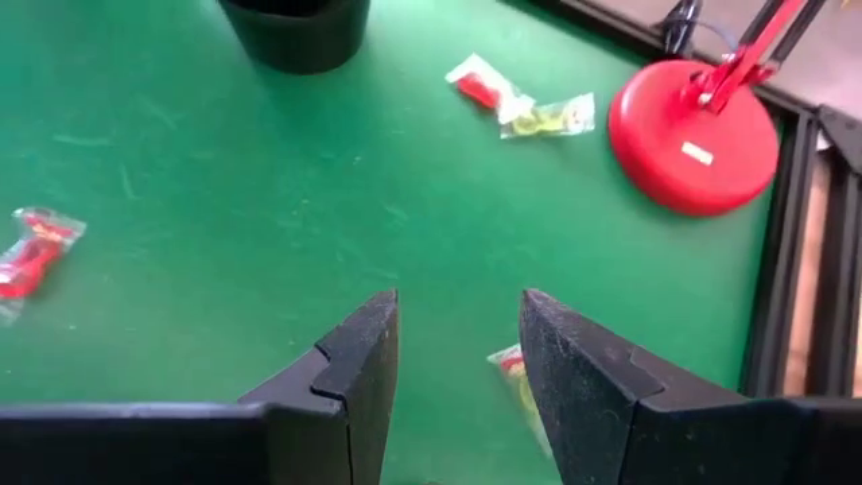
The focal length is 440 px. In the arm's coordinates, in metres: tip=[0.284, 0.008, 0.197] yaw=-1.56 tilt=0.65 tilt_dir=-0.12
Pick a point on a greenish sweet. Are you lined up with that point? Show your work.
Greenish sweet: at (509, 373)
Spot straight below the gripper: (415, 349)
Gap right in the picture ≈ 0.067 m
Gap up in the picture ≈ -0.018 m
Picture right, in the arm's axes = (cos(yaw), sin(yaw)) = (cos(-1.56), sin(-1.56)) = (0.011, -1.000)
Picture up, in the arm's axes = (-sin(yaw), cos(yaw)) = (1.000, 0.011)
Move = gap right × picture right + gap up × picture up = 0.067 × (0.011, -1.000) + (-0.018) × (1.000, 0.011) = (-0.017, -0.067) m
Target = tip + move = (0.284, 0.008) + (-0.017, -0.067) = (0.267, -0.059) m
Length of the move = √((-0.017)² + (-0.067)²) = 0.069 m
Lined up (within 0.02 m)? 0.069 ≥ 0.02, so no
